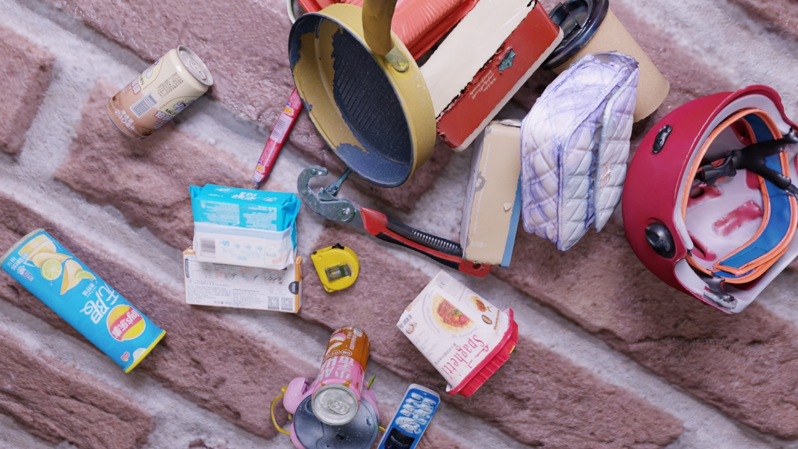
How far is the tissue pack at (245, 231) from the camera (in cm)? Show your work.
Opposite edges: (193, 227), (296, 227)
Real size: about 12.8 cm
Size in the image = 296 - 193 = 103 px
Focal length: about 570 px
Distance from the camera = focal length * real size / size in the image = 570 * 12.8 / 103 = 70.8 cm
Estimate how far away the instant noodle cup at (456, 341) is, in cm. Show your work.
Opposite edges: (419, 294), (498, 368)
Real size: about 13.8 cm
Size in the image = sqrt((498 - 419)^2 + (368 - 294)^2) = 108 px
Distance from the camera = focal length * real size / size in the image = 570 * 13.8 / 108 = 72.8 cm
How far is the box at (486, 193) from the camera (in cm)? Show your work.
Opposite edges: (506, 119), (482, 264)
Real size: about 17.3 cm
Size in the image = sqrt((506 - 482)^2 + (264 - 119)^2) = 147 px
Distance from the camera = focal length * real size / size in the image = 570 * 17.3 / 147 = 67.1 cm
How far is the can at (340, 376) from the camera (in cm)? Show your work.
Opposite edges: (353, 326), (329, 425)
Real size: about 12.8 cm
Size in the image = sqrt((353 - 329)^2 + (425 - 326)^2) = 102 px
Distance from the camera = focal length * real size / size in the image = 570 * 12.8 / 102 = 71.5 cm
